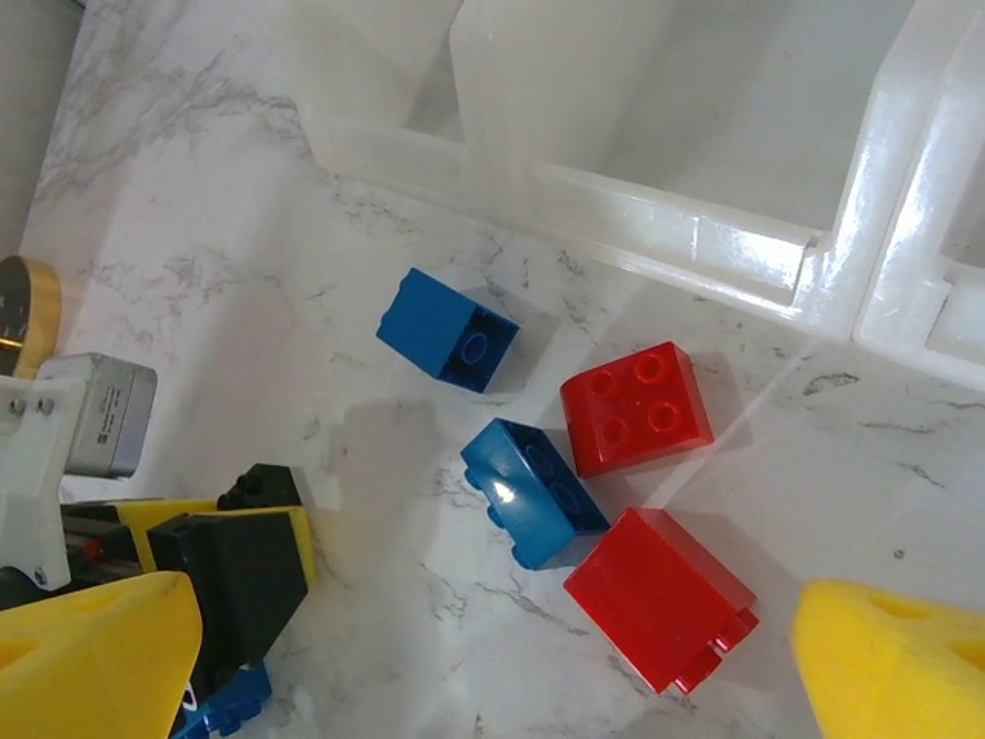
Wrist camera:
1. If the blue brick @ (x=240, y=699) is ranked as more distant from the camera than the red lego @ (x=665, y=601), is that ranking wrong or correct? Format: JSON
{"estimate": "correct"}
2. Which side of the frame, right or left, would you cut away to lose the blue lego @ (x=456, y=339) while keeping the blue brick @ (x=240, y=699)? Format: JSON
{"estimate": "right"}
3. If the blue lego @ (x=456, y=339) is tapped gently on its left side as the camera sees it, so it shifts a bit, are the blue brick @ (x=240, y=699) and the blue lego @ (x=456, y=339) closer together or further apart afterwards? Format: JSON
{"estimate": "further apart"}
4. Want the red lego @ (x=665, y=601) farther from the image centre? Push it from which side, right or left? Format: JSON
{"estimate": "left"}
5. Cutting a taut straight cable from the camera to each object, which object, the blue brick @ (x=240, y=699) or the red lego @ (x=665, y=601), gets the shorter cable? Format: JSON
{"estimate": "the red lego"}
